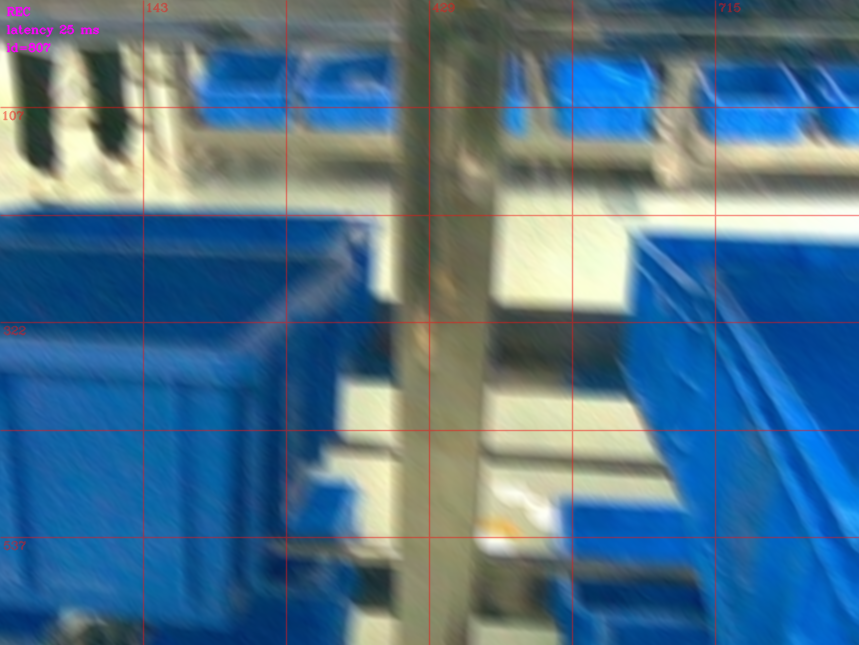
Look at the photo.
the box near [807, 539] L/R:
Right.
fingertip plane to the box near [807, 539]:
230mm.
